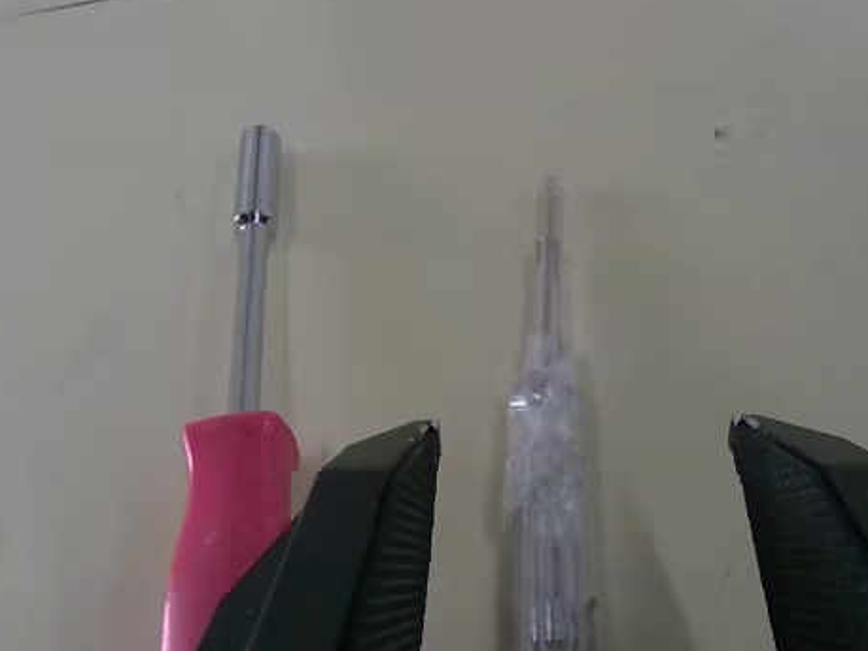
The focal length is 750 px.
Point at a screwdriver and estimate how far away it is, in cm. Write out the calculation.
Position in the image: (241, 451)
Edge pixels: (194, 424), (292, 434)
Size in the image = sqrt((292 - 194)**2 + (434 - 424)**2) = 99 px
Real size ~ 1.6 cm
Distance = focal length * real size / size in the image = 750 * 1.6 / 99 = 12.1 cm
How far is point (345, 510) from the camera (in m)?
0.07
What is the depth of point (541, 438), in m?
0.14
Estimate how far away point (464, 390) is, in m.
0.14
